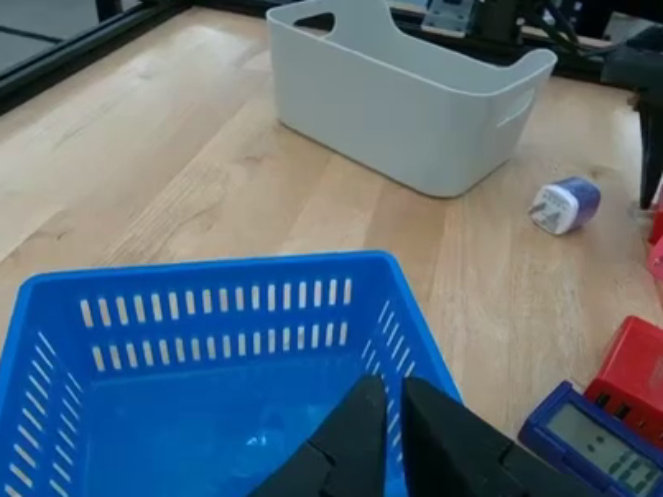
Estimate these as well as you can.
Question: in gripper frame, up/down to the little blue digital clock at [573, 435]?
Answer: Just 8.3 cm down.

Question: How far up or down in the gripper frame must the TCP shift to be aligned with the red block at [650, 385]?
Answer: The gripper should go 6.5 cm down.

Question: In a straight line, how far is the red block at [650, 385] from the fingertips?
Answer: Roughly 19.0 cm.

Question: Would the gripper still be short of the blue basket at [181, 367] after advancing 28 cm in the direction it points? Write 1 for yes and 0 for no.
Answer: 0

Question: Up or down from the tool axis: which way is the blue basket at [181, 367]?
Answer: Shift down.

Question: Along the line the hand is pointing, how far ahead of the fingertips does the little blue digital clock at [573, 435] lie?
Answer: About 10.8 cm along the axis.

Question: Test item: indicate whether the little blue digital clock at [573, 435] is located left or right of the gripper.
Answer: I'd say right.

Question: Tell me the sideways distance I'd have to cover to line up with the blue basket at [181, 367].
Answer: It comes to 8.6 cm to the left.

